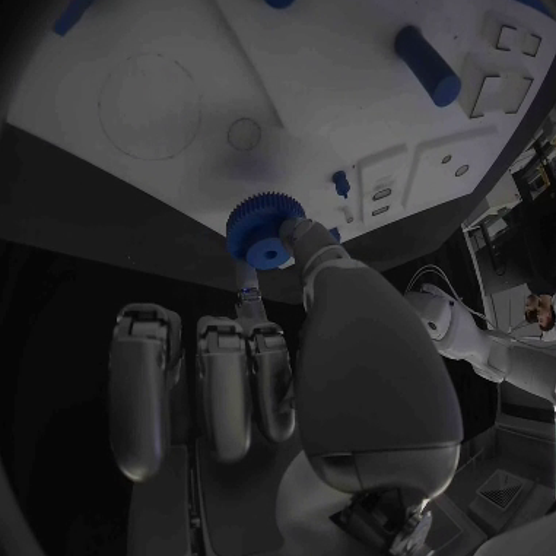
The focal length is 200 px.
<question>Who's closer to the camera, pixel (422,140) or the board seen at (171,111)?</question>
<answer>The board seen at (171,111) is closest.</answer>
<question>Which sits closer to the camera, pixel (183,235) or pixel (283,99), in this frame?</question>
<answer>Pixel (283,99), by the look of it.</answer>
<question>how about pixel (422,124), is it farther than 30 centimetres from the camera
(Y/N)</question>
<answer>N</answer>
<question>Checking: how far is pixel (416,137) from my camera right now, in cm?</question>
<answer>Around 13.8 centimetres.</answer>
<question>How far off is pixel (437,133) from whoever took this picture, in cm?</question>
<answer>Its depth is about 13.1 centimetres.</answer>
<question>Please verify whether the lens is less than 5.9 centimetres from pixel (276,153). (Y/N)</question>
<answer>N</answer>
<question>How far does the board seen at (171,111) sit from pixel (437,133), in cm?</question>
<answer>It's about 21.5 centimetres.</answer>
